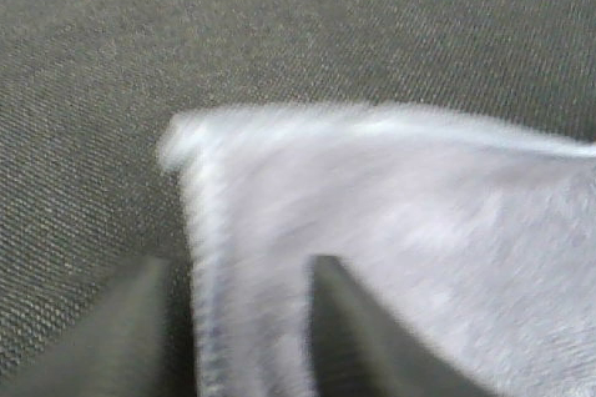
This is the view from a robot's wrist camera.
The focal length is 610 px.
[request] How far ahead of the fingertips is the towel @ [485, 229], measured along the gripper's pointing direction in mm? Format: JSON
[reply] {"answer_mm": 61}
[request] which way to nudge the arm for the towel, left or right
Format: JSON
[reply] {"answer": "right"}
